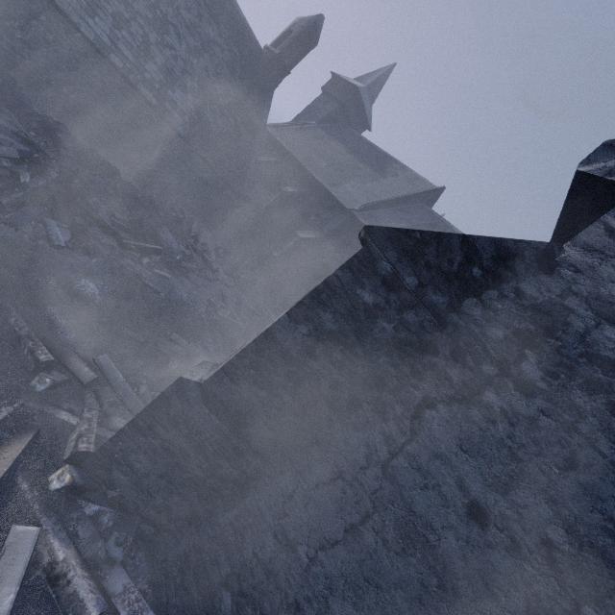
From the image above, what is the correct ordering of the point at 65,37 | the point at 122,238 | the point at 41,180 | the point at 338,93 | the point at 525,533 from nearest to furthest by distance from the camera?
the point at 525,533 < the point at 41,180 < the point at 122,238 < the point at 65,37 < the point at 338,93

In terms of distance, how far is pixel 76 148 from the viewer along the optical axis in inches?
365

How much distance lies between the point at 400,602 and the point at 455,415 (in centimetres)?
158

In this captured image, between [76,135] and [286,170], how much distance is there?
14316 mm

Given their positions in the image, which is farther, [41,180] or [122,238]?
[122,238]

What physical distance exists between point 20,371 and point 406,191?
2135 cm

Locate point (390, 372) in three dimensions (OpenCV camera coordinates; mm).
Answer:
(868, 678, 3213)

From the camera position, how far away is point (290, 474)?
3.30m

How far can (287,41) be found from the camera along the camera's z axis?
17938 mm

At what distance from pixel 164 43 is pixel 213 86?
2.69 meters

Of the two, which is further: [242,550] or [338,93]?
[338,93]

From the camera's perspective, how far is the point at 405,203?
20359 millimetres

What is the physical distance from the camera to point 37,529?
2900 mm

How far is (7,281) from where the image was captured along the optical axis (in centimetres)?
471

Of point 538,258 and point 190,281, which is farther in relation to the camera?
point 190,281

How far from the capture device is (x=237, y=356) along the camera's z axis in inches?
129

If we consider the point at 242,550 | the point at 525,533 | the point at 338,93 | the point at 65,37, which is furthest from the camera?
the point at 338,93

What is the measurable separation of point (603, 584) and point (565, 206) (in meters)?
3.54

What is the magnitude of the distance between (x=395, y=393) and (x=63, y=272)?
679 cm

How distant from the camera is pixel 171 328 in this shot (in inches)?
304

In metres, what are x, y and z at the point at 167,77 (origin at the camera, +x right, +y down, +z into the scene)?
(-5.79, -9.54, 12.74)

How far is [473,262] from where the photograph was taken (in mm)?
2969

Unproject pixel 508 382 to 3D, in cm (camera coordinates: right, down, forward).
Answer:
(179, 67, 273)
